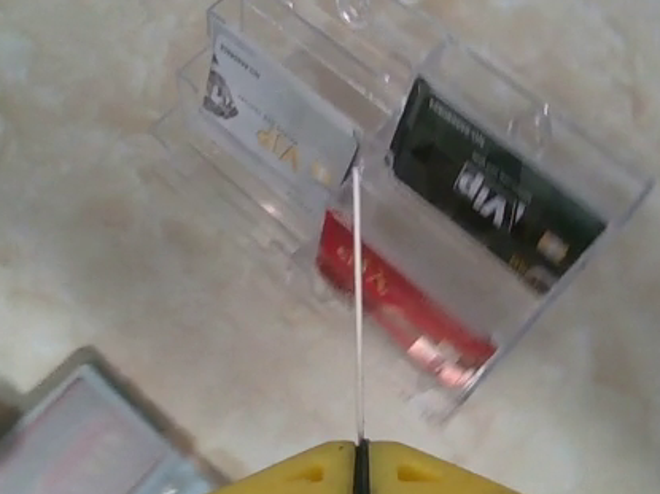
Query: What's the length of the vector from the surface at column 452, row 177 to the surface at column 555, row 180?
Options: 1.1 inches | 1.8 inches | 0.7 inches
Result: 1.8 inches
Query: Guess how far the surface at column 555, row 180 is from the lens.
Options: 8.9 inches | 17.8 inches
Result: 8.9 inches
Query: which one closer to camera, the whitish card at pixel column 272, row 116 or the card holder at pixel column 487, row 188?
Options: the whitish card | the card holder
Result: the card holder
Query: How far is the red card at pixel column 392, row 288 from where the picture was taken?
Options: 19.3 inches | 10.6 inches
Result: 10.6 inches
Query: ok so the surface at column 592, row 418 and the surface at column 541, row 216, which one is further away from the camera in this shot
Options: the surface at column 592, row 418 | the surface at column 541, row 216
Result: the surface at column 592, row 418
Query: Tell me by how much the surface at column 204, row 345 is farther from the camera than the surface at column 452, row 177.
Options: 1.7 inches | 0.8 inches
Result: 1.7 inches
Query: What is the depth value of the surface at column 393, row 329?
Options: 40.9 inches | 21.7 inches | 6.1 inches | 11.5 inches
Result: 11.5 inches
Query: How far does the camera sit from the surface at column 307, row 378?
Options: 30.0 inches | 18.7 inches | 11.6 inches
Result: 11.6 inches
